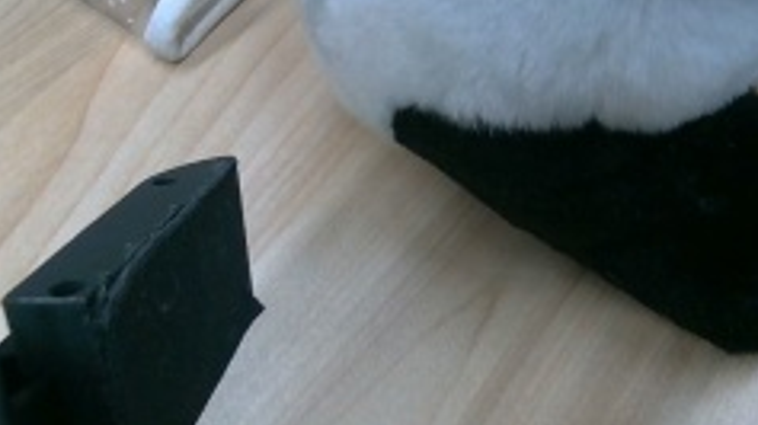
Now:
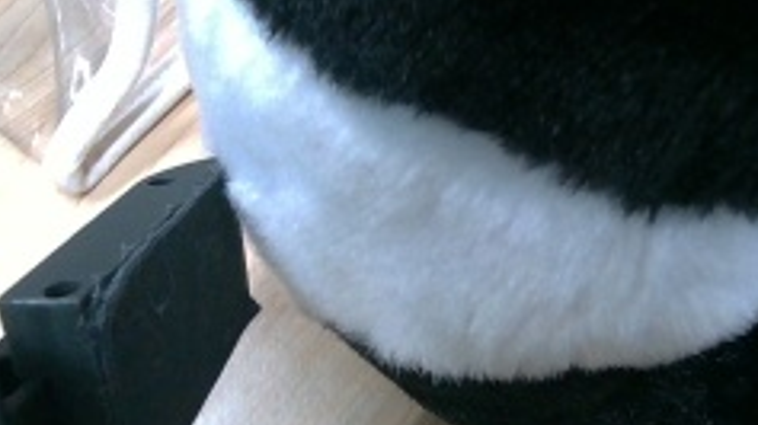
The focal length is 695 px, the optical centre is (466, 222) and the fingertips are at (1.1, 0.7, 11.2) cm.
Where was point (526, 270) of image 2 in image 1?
[563, 16]
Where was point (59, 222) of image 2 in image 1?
[154, 89]
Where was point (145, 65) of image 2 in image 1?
out of view
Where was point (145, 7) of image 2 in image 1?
out of view
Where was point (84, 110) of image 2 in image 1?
out of view
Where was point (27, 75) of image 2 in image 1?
out of view
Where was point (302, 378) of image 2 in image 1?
[372, 189]
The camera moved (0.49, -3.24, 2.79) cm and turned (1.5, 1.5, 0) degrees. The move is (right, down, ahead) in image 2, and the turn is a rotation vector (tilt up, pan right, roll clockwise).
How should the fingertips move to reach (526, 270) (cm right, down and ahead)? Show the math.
Same point in image 1: (563, 16)
Lens distortion: small
Corrected for the turn = (563, 16) rotated by (-1.5, -1.5, 0) degrees = (544, 36)
Shift in y = 36 - 270 = -234 px
Pixels from centre = 36 - 222 = -186 px
Depth = (focal length × move down - pixels from centre × move ahead) / shift = (695 × (-3.24) - (-186) × 2.79) / (-234) = (-2251.8 - (-518.94)) / (-234) = -1732.86 / (-234) = 7.4 cm
Right of the camera = (x - centre x) × depth / focal length = (526 - 466) × 7.4 / 695 = 0.6 cm
Down from the camera = (y - centre y) × depth / focal length = (270 - 222) × 7.4 / 695 = 0.5 cm
Offset = (right, down, depth) - fingertips = (0.6, 0.5, 7.4) - (1.1, 0.7, 11.2) = (-0.5, -0.2, -3.8) cm
If I closed now, would that point be between the fingertips? maybe
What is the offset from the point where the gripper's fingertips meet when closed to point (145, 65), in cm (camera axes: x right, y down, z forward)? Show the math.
Same point in image 1: out of view, so can't triangulate
Estimated depth ≈ 15.8 cm
Right of the camera = (x - centre x) × depth / focal length = (145 - 466) × 15.8 / 695 = -7.3 cm
Down from the camera = (y - centre y) × depth / focal length = (65 - 222) × 15.8 / 695 = -3.6 cm
Offset = (right, down, depth) - fingertips = (-7.3, -3.6, 15.8) - (1.1, 0.7, 11.2) = (-8.4, -4.3, 4.6) cm
If I closed now, would that point be between the fingertips? no
